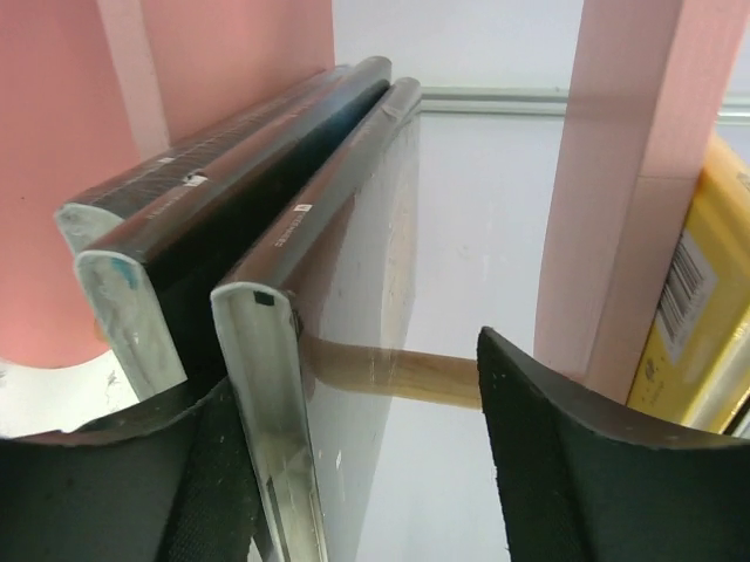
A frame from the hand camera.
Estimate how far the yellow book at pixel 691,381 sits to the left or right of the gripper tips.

Right by 8.4 centimetres.

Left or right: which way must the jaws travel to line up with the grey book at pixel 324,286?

Left.

